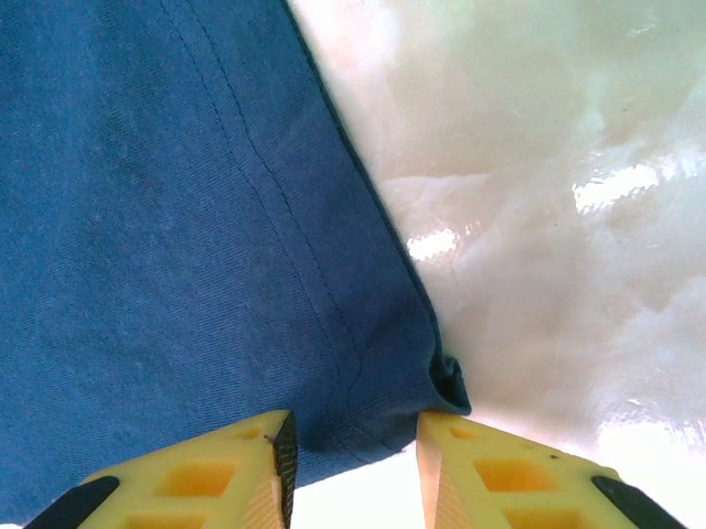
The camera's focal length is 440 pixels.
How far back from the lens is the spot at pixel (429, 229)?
The spot at pixel (429, 229) sits about 9.7cm away.
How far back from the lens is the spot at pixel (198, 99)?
The spot at pixel (198, 99) sits about 10.7cm away.
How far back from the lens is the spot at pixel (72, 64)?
The spot at pixel (72, 64) sits about 11.5cm away.
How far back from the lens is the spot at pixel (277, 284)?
The spot at pixel (277, 284) sits about 11.0cm away.
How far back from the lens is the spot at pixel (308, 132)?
The spot at pixel (308, 132) sits about 9.9cm away.
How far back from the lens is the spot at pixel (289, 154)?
The spot at pixel (289, 154) sits about 10.1cm away.
